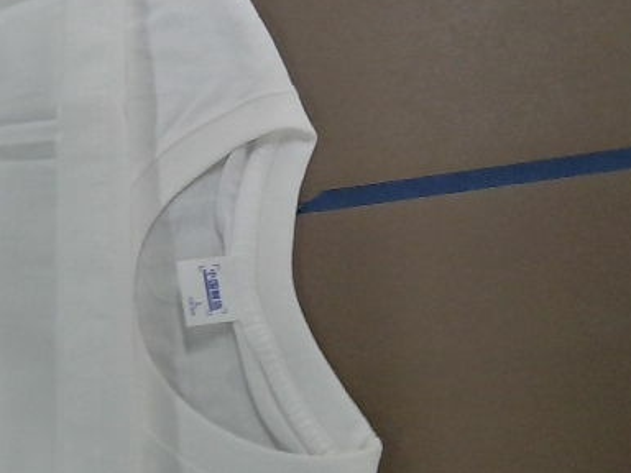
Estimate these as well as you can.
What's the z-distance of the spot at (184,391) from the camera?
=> Approx. 0.332 meters.
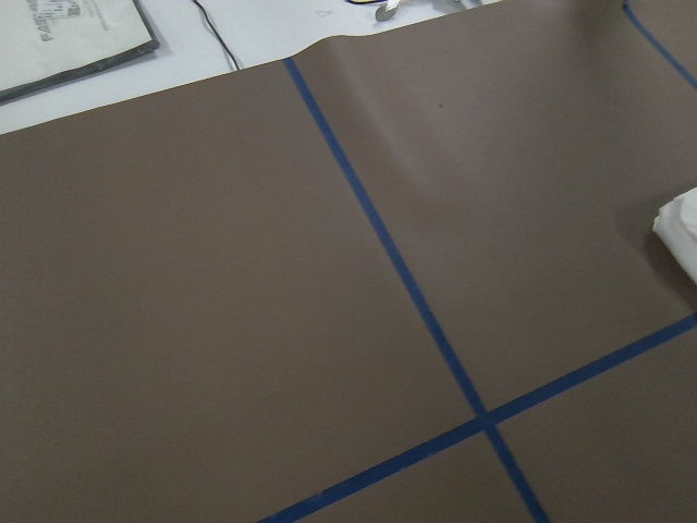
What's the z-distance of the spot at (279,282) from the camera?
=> Approx. 0.414 meters.
